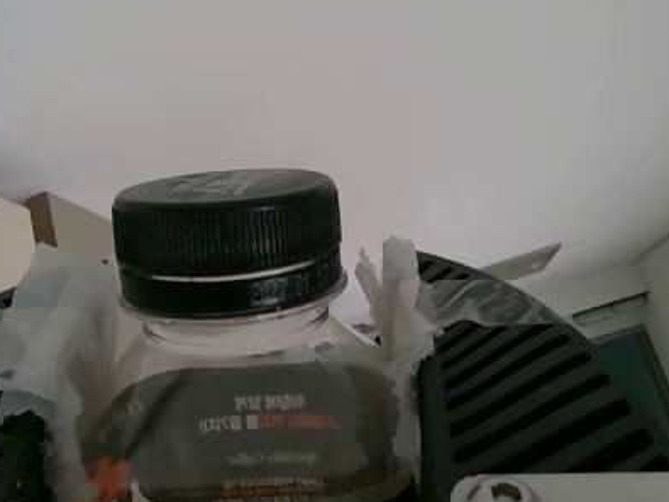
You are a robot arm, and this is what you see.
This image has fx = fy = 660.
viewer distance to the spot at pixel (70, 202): 0.907 meters
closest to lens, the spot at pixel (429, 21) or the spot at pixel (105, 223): the spot at pixel (429, 21)
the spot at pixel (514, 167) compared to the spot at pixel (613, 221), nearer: the spot at pixel (514, 167)
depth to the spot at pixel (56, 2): 0.564 meters
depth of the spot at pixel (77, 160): 0.807 meters
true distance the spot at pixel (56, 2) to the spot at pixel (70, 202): 0.395 meters
